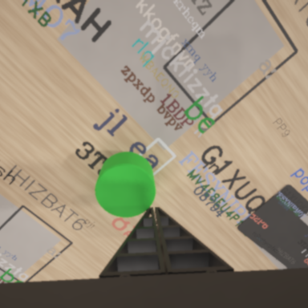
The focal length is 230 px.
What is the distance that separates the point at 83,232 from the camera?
0.183 m

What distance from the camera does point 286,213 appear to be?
0.622 feet

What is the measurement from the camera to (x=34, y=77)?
0.461 ft

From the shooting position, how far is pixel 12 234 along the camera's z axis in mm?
180

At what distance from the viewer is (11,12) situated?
12.8 centimetres

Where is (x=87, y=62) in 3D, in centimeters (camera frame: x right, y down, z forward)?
(-4.2, -5.8, 14.0)

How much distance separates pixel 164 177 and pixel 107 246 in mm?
80

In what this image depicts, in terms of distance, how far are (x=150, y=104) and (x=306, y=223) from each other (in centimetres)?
16.2

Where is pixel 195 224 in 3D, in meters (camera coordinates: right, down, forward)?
(0.033, 0.058, 0.188)

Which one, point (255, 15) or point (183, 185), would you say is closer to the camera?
point (255, 15)

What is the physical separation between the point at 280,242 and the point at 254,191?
5.8 centimetres

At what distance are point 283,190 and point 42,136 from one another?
18.5cm

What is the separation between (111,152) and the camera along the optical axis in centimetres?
16.2

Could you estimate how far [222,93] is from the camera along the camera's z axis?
0.504 ft

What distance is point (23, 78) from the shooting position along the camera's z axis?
14.0cm
